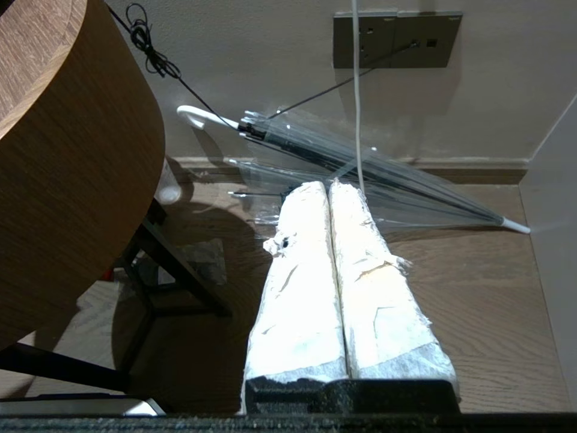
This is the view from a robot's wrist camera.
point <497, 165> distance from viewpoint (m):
0.789
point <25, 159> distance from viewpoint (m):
0.237
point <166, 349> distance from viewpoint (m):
0.716
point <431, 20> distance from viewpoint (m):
0.526
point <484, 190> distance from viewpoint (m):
0.816
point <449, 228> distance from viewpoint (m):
0.777
